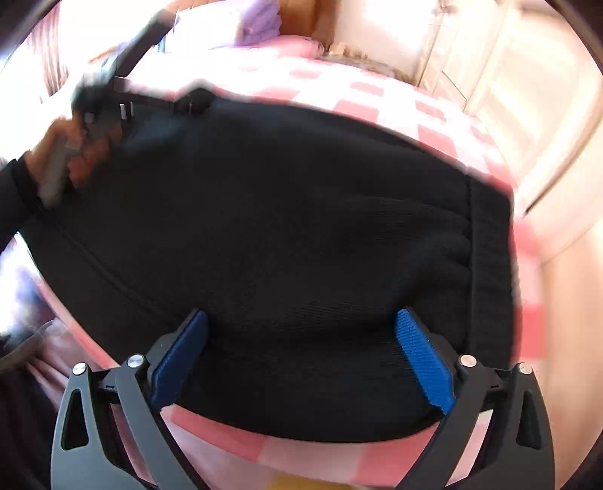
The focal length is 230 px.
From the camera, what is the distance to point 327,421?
92mm

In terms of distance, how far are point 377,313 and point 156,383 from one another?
106 mm

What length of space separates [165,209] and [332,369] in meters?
0.154

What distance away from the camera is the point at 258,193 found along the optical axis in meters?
0.152

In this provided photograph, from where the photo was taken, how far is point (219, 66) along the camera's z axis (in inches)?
15.25

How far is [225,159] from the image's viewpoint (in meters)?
0.169

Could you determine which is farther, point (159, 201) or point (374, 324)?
point (159, 201)

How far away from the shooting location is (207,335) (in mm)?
108

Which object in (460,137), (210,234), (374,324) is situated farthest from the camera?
(460,137)

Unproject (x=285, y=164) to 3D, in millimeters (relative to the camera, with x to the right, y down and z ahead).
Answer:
(-12, -64, 163)

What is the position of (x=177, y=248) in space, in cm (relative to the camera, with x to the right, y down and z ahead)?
(-8.0, -0.1, 13.5)

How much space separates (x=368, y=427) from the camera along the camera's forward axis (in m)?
0.088

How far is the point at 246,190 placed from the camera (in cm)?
15.4

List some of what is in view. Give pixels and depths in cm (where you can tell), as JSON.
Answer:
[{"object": "ribbed waistband", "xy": [490, 271]}, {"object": "pants", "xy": [286, 211], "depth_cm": 14.5}]

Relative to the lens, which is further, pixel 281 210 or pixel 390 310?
pixel 281 210

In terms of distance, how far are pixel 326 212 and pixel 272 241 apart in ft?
0.126

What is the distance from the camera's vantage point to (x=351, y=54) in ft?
3.802

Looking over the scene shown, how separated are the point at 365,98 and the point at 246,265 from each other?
32.0 cm
